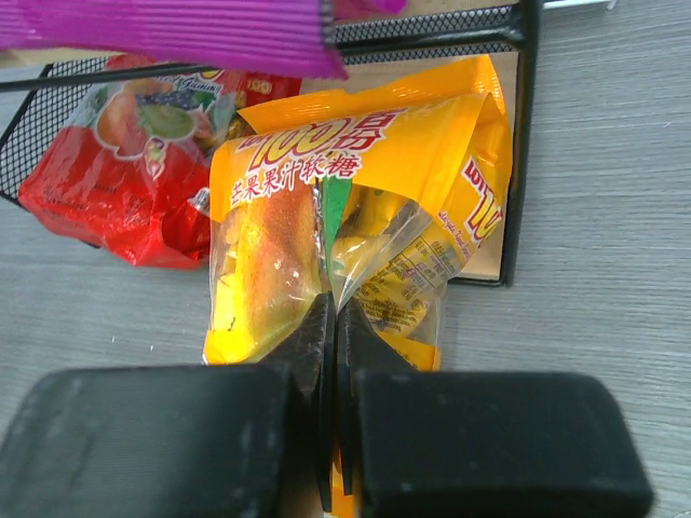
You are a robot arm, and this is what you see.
The point at <538, 208> lies at roughly 9.2 inches from the camera.
A string stretched from the point at <230, 117> to the point at <538, 208> would measure 7.3 inches.
The point at <230, 117> lies at roughly 9.8 inches from the camera.
Measured point to point, the point at <316, 204> and the point at <423, 221> are 1.4 inches apart.
The point at <316, 204> and the point at <612, 149> differ in depth, and the closer of them is the point at <316, 204>.
Between the point at <423, 221> and the point at <611, 89>, the greater distance from the camera belongs to the point at <611, 89>.
The range from the camera to the point at <153, 232> is 8.6 inches.
